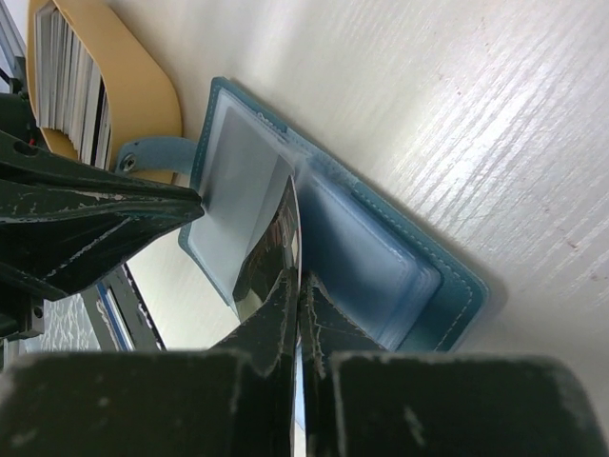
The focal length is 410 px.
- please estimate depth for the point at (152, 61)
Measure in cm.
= 24.0
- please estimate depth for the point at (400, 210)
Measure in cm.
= 13.8
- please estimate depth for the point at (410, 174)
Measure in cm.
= 13.4
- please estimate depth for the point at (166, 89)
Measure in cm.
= 22.7
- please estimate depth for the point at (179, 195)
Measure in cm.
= 20.7
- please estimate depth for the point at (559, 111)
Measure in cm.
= 10.1
